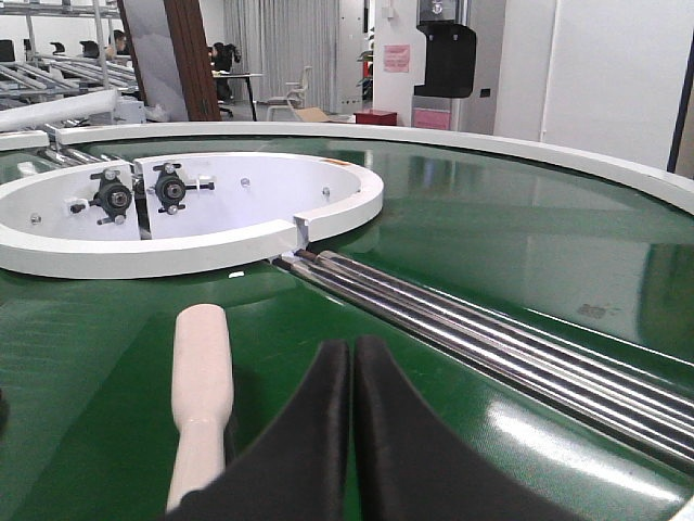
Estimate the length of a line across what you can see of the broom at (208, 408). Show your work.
True size ≈ 3.6 cm
Edge pixels: (171, 407), (231, 409)
Size in pixels = sqrt((231 - 171)^2 + (409 - 407)^2) = 60 px
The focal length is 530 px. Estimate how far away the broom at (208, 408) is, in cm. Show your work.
Distance = focal length * true size / size in pixels = 530 * 3.6 / 60 = 31.8 cm
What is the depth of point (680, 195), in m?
0.919
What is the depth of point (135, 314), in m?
0.540
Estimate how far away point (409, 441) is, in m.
0.075
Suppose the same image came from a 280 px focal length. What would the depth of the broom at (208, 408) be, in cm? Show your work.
Distance = focal length * true size / size in pixels = 280 * 3.6 / 60 = 16.8 cm
